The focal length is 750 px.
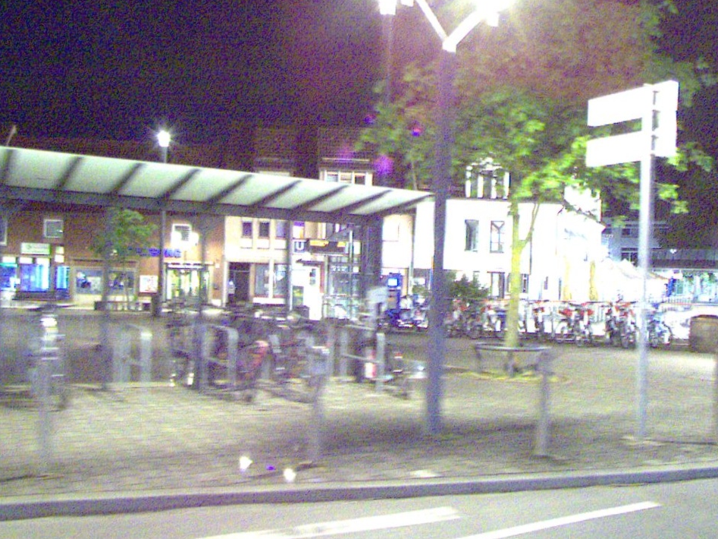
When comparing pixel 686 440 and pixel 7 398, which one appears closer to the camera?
pixel 686 440

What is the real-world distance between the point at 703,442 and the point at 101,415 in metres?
5.66

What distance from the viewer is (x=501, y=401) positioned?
8.77 m

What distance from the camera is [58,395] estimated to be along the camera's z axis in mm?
7565

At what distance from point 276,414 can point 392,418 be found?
3.84 ft

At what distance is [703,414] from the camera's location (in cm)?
851

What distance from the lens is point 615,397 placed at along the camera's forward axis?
31.0 ft

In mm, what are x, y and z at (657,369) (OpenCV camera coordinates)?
(5190, 1664, 13101)

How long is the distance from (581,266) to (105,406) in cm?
5503

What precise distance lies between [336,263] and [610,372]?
2302 centimetres

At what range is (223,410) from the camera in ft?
24.9

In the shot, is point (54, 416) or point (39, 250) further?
point (39, 250)

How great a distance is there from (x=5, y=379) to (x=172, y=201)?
9.67 feet

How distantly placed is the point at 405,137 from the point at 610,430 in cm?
640

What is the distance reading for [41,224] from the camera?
154ft

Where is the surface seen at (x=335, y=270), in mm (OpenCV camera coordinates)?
(-1091, 50, 34751)

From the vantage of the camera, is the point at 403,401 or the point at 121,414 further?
the point at 403,401

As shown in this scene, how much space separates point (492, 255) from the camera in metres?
49.1

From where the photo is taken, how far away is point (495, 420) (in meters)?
7.57

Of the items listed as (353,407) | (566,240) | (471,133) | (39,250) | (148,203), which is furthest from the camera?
(566,240)

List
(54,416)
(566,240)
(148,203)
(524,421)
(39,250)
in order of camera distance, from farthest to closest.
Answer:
(566,240)
(39,250)
(148,203)
(524,421)
(54,416)

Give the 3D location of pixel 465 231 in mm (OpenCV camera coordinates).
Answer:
(7350, -2546, 52181)

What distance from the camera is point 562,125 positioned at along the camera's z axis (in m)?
11.6
